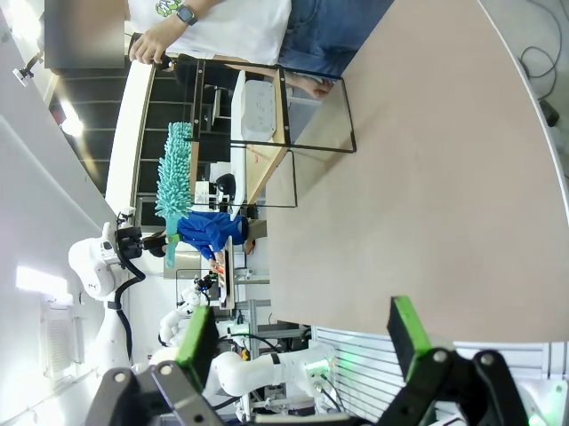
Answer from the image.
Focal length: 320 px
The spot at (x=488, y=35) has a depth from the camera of three hundred four millimetres.
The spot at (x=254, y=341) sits two thousand three hundred thirty millimetres from the camera.
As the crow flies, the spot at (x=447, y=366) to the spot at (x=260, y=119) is six hundred sixty-one millimetres.
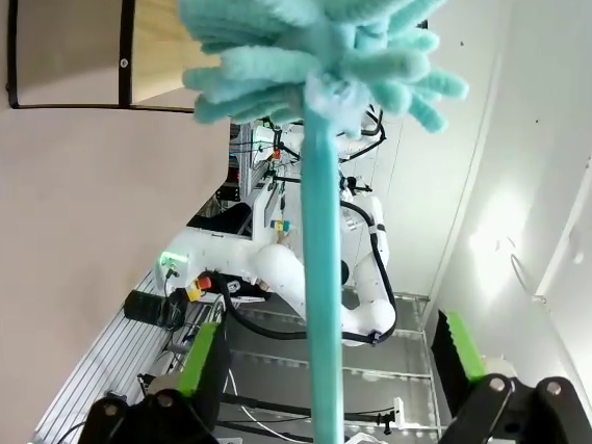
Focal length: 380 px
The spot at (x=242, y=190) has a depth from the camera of two thousand one hundred seventy-seven millimetres.
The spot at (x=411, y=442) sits two thousand seven hundred sixty millimetres from the camera.
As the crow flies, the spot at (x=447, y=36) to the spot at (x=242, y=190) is two thousand four hundred fifty-four millimetres.
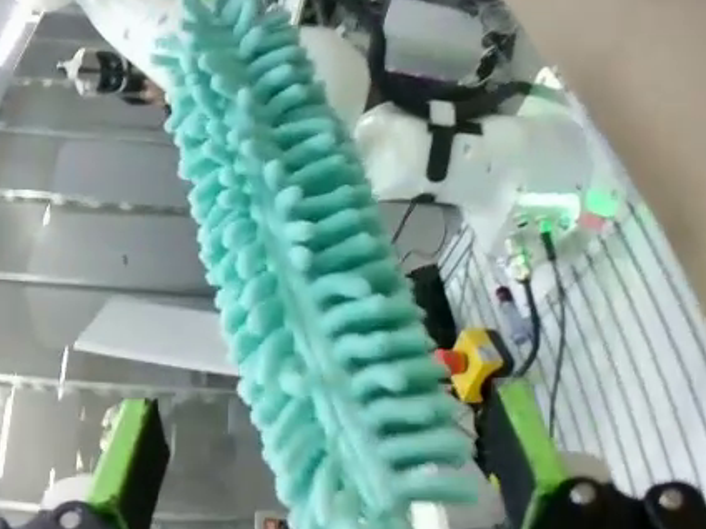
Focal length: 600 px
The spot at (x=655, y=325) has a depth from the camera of five hundred fifty-nine millimetres.
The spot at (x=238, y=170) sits two hundred twenty-nine millimetres from the camera.
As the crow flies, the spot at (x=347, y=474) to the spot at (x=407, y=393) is thirty-two millimetres.
